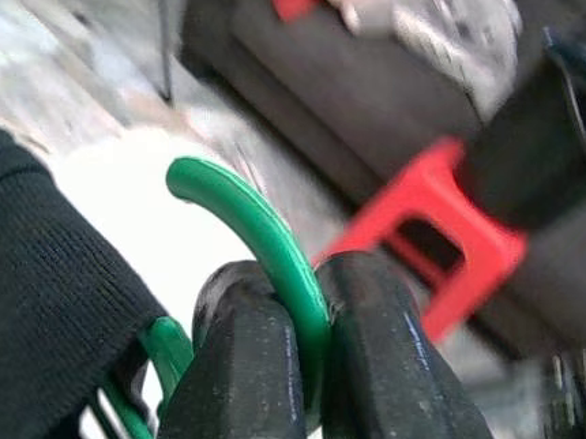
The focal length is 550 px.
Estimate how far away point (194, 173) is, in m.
0.084
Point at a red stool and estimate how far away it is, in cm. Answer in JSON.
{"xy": [424, 192], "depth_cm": 104.1}
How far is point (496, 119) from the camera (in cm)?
95.7
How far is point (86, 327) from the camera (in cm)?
10.4
